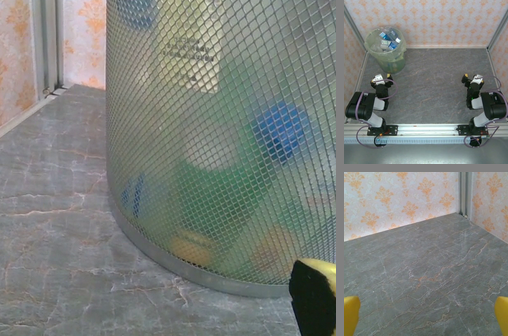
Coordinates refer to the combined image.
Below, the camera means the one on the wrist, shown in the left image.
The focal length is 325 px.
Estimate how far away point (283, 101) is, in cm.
13.1
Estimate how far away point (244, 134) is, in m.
0.144
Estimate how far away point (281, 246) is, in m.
0.179
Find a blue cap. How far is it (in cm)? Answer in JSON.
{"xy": [281, 128], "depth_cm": 13.8}
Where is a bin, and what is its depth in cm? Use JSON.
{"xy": [195, 58], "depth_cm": 13.6}
